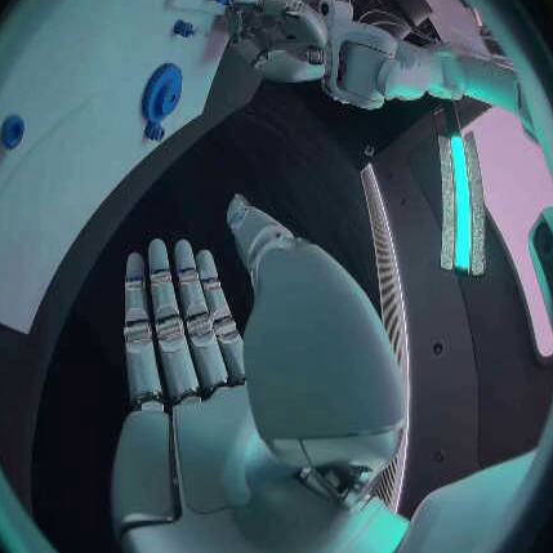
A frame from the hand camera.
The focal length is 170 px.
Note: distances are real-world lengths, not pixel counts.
**Question:** Measure the point at (x=116, y=172) to the point at (x=124, y=169), straight line.
**Answer:** Approx. 1.5 cm

**Question:** Measure the point at (x=138, y=112) to the point at (x=160, y=147), straight line.
**Answer:** Approx. 10.9 cm

**Question:** Measure the point at (x=179, y=114) to the point at (x=141, y=125), straight line.
**Answer:** Approx. 9.0 cm

